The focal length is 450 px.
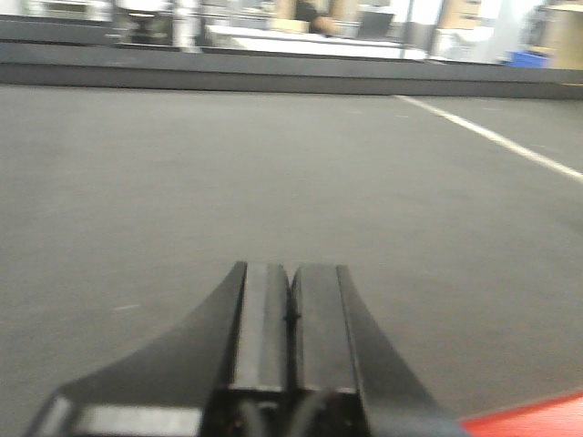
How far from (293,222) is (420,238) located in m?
0.130

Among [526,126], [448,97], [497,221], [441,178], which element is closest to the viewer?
[497,221]

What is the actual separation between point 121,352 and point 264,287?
0.225m

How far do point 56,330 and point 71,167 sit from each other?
21.8cm

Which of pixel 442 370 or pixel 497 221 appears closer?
pixel 442 370

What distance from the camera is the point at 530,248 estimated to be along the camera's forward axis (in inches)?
19.19

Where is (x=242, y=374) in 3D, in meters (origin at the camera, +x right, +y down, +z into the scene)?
(-0.007, 0.031, 0.081)

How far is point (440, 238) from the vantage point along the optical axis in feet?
1.495

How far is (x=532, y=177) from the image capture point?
71.2 cm

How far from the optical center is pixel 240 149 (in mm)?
666

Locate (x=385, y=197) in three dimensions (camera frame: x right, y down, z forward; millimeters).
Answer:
(129, -2, 551)

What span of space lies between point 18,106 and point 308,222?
22.85 inches

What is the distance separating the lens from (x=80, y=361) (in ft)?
0.873

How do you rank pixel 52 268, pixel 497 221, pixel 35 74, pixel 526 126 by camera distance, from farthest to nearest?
pixel 526 126 → pixel 35 74 → pixel 497 221 → pixel 52 268

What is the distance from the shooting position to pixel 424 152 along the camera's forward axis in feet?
2.267

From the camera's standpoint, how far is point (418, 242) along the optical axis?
0.451 metres

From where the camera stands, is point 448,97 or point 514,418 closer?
point 514,418

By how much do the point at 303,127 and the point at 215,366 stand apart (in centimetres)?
75.2

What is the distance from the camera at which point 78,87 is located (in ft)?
2.731

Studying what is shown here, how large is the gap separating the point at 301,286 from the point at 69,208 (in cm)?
36.7

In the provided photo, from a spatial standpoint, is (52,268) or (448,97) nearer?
(52,268)

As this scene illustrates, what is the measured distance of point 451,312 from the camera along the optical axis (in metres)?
0.341

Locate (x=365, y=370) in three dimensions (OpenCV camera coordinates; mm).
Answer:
(15, 30, 79)
